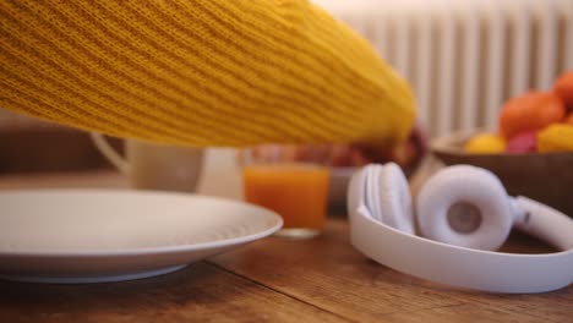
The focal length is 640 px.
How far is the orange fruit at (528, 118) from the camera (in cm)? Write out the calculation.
Edges: (498, 124), (563, 103)
Actual size ≈ 7.9 cm
Apparent size = sqrt((563 - 498)^2 + (124 - 103)^2) = 68 px
Distance from the camera = focal length * actual size / apparent size = 640 * 7.9 / 68 = 74.4 cm
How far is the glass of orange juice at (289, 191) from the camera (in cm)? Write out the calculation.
Edges: (285, 145), (285, 237)
Actual size ≈ 10.1 cm
Apparent size = 237 - 145 = 92 px
Distance from the camera = focal length * actual size / apparent size = 640 * 10.1 / 92 = 70.3 cm
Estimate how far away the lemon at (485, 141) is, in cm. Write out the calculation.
Edges: (464, 144), (506, 144)
Actual size ≈ 5.1 cm
Apparent size = 506 - 464 = 42 px
Distance from the camera = focal length * actual size / apparent size = 640 * 5.1 / 42 = 77.7 cm
